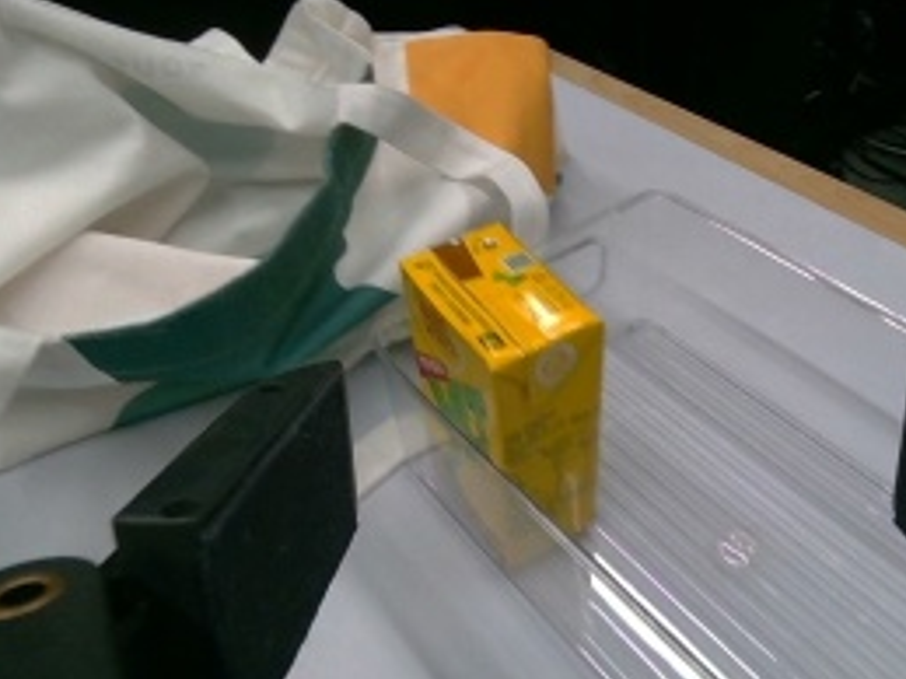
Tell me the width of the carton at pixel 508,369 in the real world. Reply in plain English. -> Roughly 8.9 cm.
